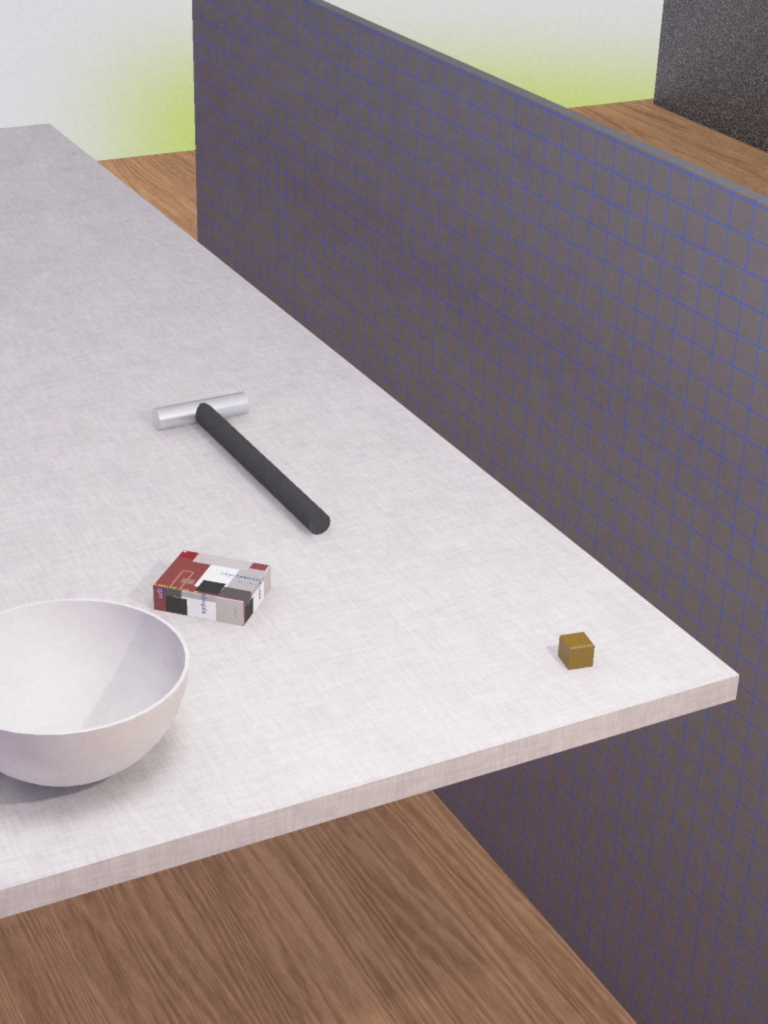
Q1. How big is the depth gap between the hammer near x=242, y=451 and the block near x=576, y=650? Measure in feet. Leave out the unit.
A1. 1.1

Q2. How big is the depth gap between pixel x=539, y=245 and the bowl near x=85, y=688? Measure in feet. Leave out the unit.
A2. 2.5

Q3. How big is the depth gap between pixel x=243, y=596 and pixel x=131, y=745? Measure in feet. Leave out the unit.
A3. 0.9

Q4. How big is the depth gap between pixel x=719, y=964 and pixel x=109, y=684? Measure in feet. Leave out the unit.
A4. 2.4

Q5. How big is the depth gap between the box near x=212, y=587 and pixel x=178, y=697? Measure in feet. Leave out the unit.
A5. 0.8

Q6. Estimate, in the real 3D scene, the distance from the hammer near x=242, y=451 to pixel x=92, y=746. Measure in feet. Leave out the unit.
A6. 2.0

